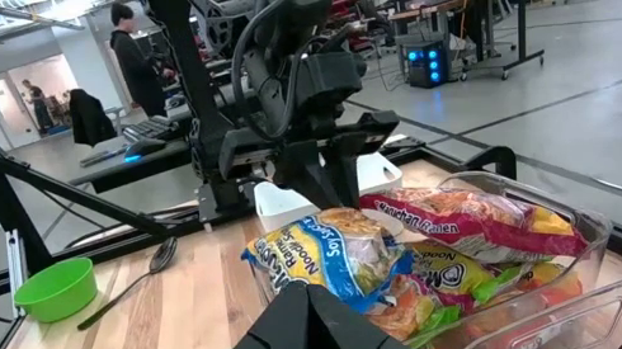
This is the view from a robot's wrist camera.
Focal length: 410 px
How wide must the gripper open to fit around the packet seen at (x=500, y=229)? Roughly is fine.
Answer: 4cm
